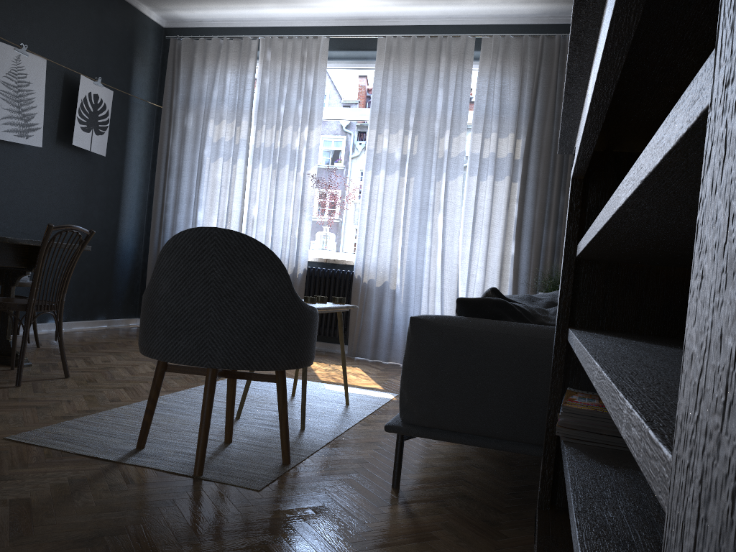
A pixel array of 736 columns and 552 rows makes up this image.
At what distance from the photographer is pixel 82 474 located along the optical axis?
199cm

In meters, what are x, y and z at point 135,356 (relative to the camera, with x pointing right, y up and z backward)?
(-1.61, -0.48, -4.41)

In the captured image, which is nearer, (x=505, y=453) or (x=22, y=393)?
(x=505, y=453)

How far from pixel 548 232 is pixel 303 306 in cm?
335

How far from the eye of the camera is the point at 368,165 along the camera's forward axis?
5.49 metres

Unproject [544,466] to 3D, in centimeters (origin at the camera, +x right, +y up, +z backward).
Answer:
(50, -51, -182)

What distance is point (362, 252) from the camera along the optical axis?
550 centimetres

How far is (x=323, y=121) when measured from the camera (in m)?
6.03

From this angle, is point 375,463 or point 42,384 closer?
point 375,463

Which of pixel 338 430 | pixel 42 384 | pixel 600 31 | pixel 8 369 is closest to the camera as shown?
pixel 600 31

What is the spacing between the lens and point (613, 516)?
0.98m

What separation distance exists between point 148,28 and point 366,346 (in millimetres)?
3651

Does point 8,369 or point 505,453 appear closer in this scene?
point 505,453

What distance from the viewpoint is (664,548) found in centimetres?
21

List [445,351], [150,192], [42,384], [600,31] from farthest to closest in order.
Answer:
1. [150,192]
2. [42,384]
3. [445,351]
4. [600,31]

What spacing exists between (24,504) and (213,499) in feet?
1.63

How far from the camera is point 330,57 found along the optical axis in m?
5.96

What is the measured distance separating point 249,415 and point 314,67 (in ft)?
12.2

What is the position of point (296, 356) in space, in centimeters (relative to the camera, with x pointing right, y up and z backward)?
(-25, -24, -221)

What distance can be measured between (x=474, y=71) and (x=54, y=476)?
486 centimetres

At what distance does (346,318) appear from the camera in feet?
18.4

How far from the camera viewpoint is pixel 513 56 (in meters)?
5.19

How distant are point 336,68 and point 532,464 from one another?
449cm
